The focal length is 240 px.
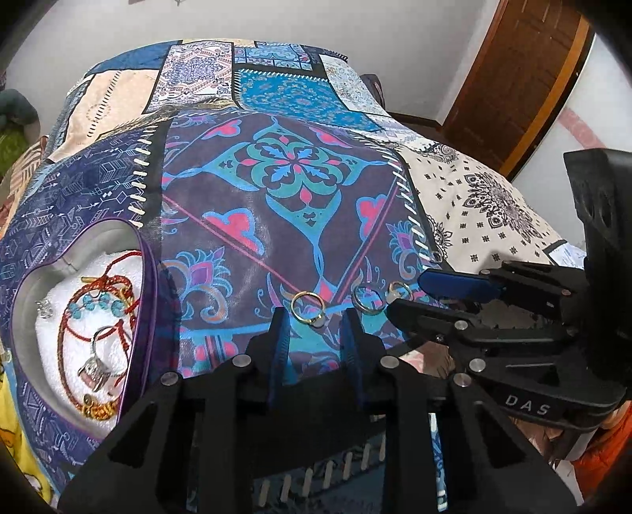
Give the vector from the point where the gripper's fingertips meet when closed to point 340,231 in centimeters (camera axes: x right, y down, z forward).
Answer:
(1.5, -5.0, 2.2)

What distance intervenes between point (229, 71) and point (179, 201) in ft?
1.46

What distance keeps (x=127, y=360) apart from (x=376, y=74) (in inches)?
70.01

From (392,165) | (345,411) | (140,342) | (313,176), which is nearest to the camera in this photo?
(140,342)

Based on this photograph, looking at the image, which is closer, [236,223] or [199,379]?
[199,379]

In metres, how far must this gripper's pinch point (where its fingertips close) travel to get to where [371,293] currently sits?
0.04

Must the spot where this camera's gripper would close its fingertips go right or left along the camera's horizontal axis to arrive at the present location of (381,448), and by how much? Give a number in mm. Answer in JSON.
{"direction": "right", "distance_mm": 32}

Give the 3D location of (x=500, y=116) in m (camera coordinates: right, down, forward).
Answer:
(1.314, -0.992, 1.148)

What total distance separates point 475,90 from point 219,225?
2.12 meters

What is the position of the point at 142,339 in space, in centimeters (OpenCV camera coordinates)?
(-6.3, 3.1, 6.7)

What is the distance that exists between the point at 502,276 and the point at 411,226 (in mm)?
81

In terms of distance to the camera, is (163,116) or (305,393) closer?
(305,393)

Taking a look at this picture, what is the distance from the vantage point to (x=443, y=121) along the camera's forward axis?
1.68 m

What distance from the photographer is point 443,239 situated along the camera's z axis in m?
0.19

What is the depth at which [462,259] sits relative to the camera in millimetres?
171

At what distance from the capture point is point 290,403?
9.7cm

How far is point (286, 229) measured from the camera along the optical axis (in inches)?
5.56

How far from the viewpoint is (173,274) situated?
115 millimetres

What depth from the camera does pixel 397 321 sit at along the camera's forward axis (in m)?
0.13

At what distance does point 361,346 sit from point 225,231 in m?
0.10

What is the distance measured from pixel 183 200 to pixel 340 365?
131 millimetres

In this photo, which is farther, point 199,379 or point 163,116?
point 163,116

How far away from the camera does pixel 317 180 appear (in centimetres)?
15.6

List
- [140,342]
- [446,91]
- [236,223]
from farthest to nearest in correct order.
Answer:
[446,91] > [236,223] > [140,342]

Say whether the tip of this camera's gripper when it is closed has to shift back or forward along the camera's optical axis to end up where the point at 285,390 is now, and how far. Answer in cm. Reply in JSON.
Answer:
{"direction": "back", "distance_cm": 3.0}

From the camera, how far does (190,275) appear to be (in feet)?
0.39

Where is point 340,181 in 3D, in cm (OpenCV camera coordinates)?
(1.6, -5.1, 16.3)
